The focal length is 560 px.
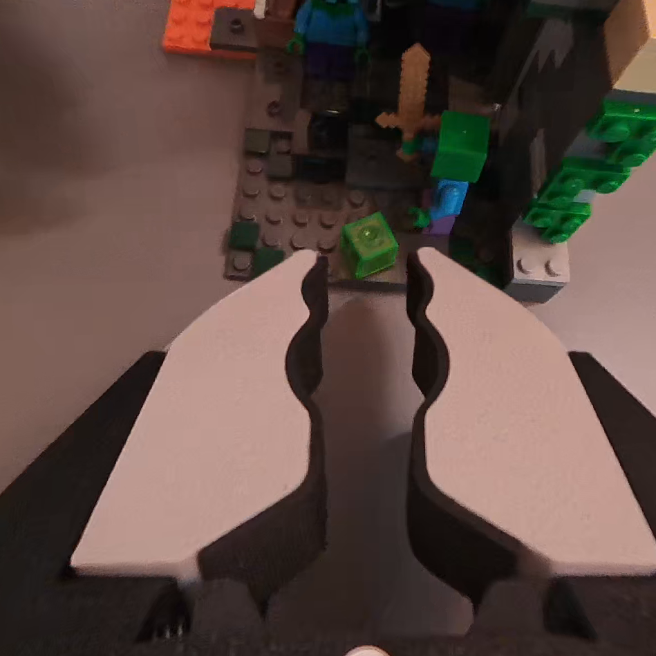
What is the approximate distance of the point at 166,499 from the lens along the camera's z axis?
73mm

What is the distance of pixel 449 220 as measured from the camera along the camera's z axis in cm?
15.5

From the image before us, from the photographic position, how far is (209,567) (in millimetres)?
67

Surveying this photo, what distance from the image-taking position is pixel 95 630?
2.41 inches

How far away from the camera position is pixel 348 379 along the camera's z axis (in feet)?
0.52

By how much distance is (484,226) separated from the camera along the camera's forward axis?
0.17 metres

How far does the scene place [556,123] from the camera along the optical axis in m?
0.12

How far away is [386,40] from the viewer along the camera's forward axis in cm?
18.2

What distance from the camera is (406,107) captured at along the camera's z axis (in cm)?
13.5
